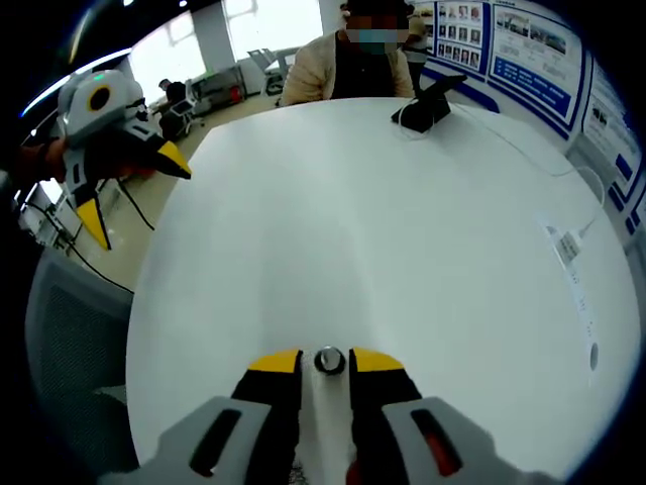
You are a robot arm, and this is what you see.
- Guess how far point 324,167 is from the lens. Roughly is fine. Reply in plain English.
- It's roughly 27 centimetres from the lens.
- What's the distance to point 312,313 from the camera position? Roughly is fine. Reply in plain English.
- It's roughly 16 centimetres from the lens.
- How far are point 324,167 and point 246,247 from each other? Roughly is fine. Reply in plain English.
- Around 15 centimetres, point to point.
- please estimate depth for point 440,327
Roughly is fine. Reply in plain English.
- 15 centimetres from the camera.
